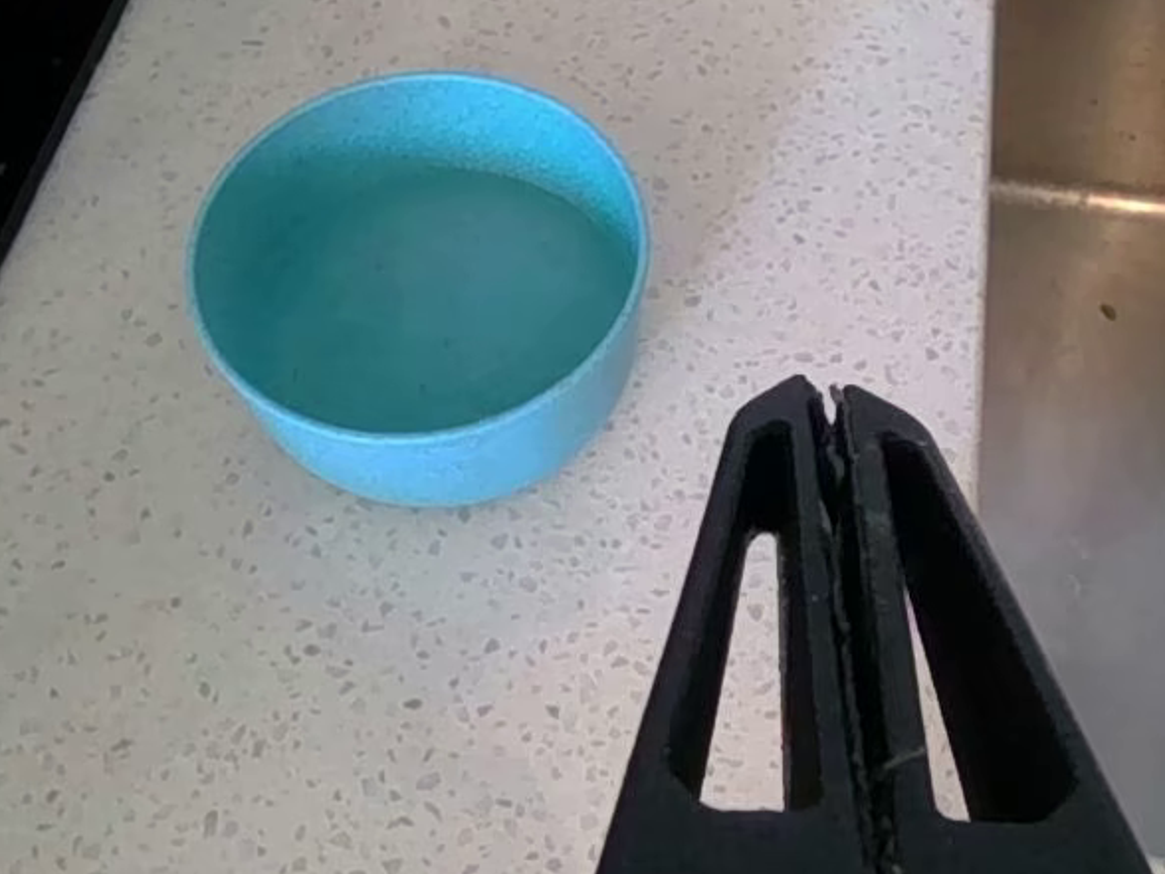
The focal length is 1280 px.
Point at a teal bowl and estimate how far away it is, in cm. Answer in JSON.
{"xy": [419, 286], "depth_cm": 37.7}
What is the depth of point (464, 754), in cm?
33.1
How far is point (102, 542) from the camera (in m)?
0.354
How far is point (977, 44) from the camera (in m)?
0.436
